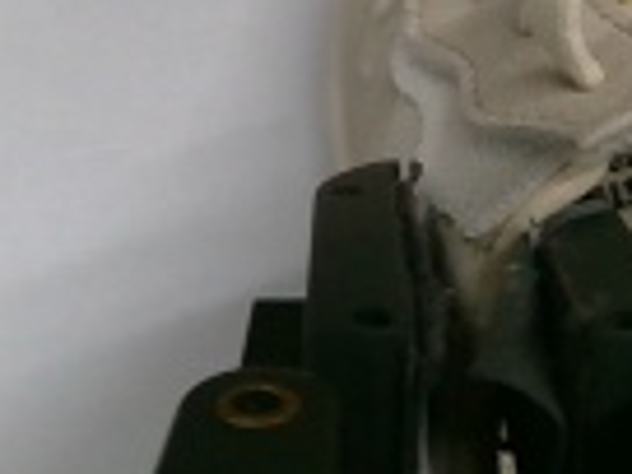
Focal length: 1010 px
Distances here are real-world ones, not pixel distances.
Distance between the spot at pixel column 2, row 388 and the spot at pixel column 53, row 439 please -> 11mm.
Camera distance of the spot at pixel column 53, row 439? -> 148mm.
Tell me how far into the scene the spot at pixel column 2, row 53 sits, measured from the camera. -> 178mm.
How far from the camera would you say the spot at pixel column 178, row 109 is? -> 175mm.
